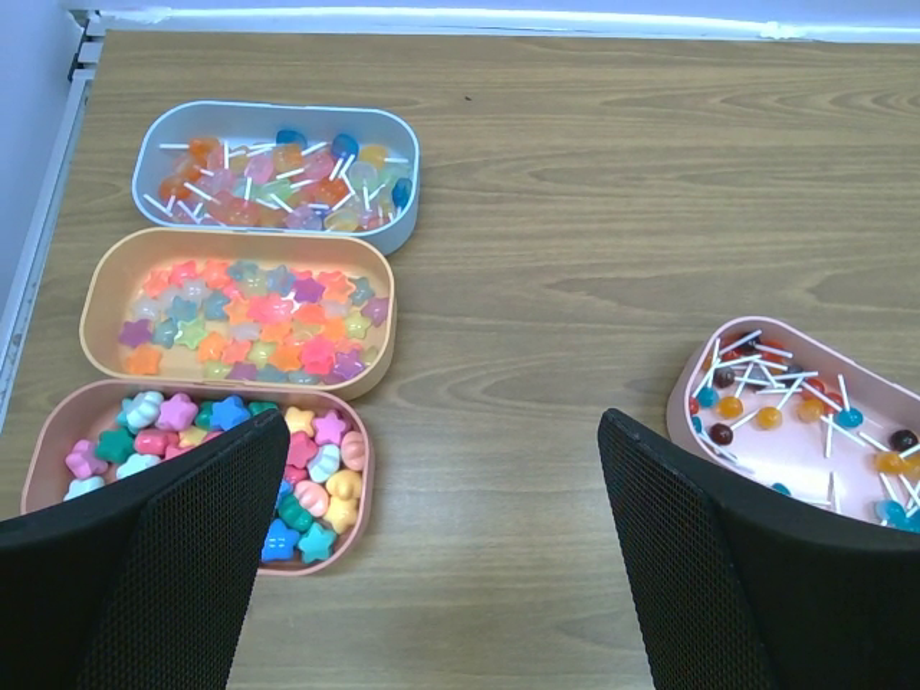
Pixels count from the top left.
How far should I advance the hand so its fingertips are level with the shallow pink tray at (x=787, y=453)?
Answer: Roughly 9.9cm
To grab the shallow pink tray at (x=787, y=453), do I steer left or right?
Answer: Right
